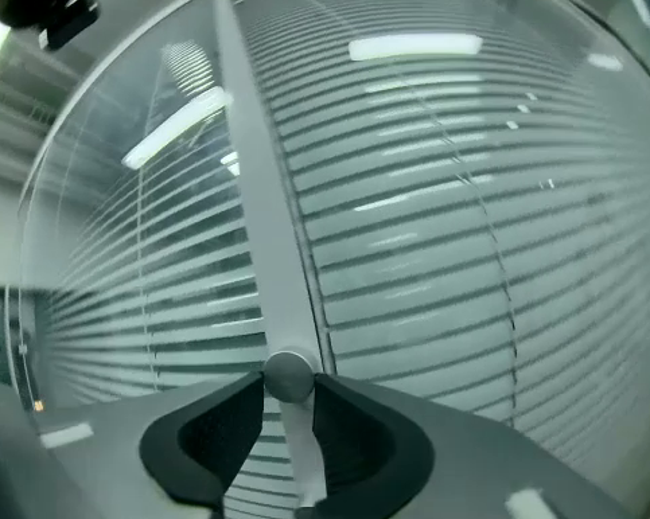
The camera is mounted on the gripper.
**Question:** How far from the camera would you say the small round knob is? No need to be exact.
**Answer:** 0.10m

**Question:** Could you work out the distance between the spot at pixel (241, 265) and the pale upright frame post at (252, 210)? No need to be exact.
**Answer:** 0.05m

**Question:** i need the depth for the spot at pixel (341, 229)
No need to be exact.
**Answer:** 0.16m

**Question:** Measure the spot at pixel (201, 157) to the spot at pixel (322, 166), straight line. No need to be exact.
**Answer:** 0.14m

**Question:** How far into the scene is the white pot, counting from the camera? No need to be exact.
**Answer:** The camera can't see the white pot from here.

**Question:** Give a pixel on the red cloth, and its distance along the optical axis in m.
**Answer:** I can't find the red cloth in this picture.

